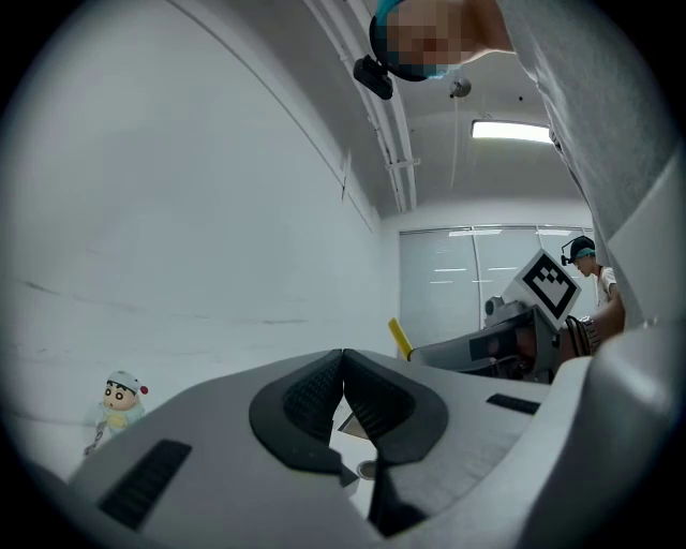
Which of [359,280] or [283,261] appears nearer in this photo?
[283,261]

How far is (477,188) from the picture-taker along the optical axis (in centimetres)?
183.4

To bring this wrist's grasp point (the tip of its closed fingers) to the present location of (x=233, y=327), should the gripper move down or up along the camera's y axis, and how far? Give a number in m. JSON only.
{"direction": "down", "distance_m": 0.126}

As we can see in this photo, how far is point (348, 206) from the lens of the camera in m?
1.260

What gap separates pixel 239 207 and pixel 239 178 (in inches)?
4.18

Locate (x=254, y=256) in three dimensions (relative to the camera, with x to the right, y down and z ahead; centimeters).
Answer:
(-31.1, -5.7, 53.9)

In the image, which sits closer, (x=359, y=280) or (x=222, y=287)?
(x=222, y=287)

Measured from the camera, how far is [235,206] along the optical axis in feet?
1.511

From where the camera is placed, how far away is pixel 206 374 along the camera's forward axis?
352 mm

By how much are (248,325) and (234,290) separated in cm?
13.5

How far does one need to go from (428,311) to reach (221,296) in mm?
2013

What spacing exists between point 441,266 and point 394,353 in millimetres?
1225

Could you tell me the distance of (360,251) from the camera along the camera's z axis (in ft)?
4.736

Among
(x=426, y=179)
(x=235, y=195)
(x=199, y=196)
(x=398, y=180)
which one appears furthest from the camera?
(x=426, y=179)

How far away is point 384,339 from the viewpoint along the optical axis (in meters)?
1.861

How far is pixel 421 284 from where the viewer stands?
191.5 centimetres

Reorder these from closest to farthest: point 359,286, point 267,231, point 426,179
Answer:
point 267,231, point 359,286, point 426,179

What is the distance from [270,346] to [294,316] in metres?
0.170

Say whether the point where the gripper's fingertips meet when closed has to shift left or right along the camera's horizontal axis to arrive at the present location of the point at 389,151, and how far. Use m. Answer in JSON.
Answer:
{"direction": "right", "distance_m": 0.467}

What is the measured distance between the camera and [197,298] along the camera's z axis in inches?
14.31

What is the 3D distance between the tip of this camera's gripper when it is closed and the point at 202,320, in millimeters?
488

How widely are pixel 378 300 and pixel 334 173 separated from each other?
1.459 meters

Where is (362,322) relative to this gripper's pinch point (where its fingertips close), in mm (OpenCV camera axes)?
(190, 403, 1329)

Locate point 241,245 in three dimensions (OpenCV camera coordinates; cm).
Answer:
(-33.5, -9.3, 49.2)

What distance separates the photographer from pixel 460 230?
1.855m

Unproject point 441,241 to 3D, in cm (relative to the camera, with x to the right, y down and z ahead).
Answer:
(133.2, -41.2, 193.9)

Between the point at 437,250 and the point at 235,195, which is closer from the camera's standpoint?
the point at 235,195
